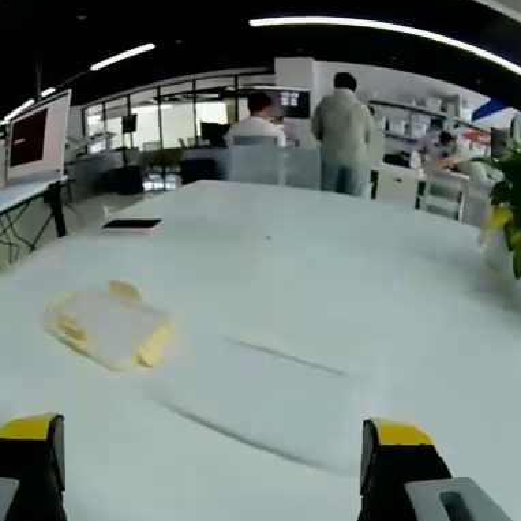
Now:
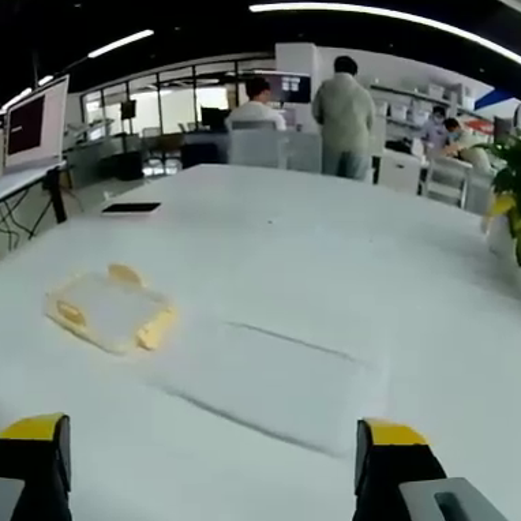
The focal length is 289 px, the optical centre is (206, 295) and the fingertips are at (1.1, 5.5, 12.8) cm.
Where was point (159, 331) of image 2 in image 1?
[159, 347]
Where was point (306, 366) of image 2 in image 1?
[304, 382]
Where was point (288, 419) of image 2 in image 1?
[287, 435]
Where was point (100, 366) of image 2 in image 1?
[100, 381]
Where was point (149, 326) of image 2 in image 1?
[148, 343]
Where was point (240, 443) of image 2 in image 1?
[239, 459]
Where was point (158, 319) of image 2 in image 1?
[158, 336]
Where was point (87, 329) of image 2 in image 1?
[88, 345]
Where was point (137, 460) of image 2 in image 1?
[136, 474]
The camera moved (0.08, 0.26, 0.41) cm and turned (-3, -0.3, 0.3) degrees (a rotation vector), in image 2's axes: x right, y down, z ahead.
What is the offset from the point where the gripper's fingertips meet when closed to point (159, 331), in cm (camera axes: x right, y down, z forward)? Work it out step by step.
Match in image 1: (159, 347)
Lens distortion: small
Corrected for the turn = (159, 347) rotated by (3, 0.3, -0.3) degrees = (161, 332)
Disparity in x = 161 - 159 = 2 px, too small to triangulate
Depth ~ 31.5 cm
Right of the camera = (x - centre x) * depth / focal length = (159 - 206) * 31.5 / 289 = -5.1 cm
Down from the camera = (y - centre y) * depth / focal length = (331 - 295) * 31.5 / 289 = 3.9 cm
Offset = (right, down, depth) - fingertips = (-5.1, 3.9, 31.5) - (1.1, 5.5, 12.8) = (-6.2, -1.6, 18.7) cm
Between the fingers? no
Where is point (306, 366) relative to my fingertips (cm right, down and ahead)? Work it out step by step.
Match in image 1: (304, 382)
Lens distortion: small
Corrected for the turn = (304, 382) rotated by (3, 0.3, -0.3) degrees = (305, 365)
Disparity in x = 305 - 306 = -1 px, too small to triangulate
Depth ~ 26.3 cm
Right of the camera ~ 9.6 cm
Down from the camera ~ 6.9 cm
Offset = (right, down, depth) - fingertips = (9.6, 6.9, 26.3) - (1.1, 5.5, 12.8) = (8.5, 1.4, 13.5) cm
Between the fingers? no
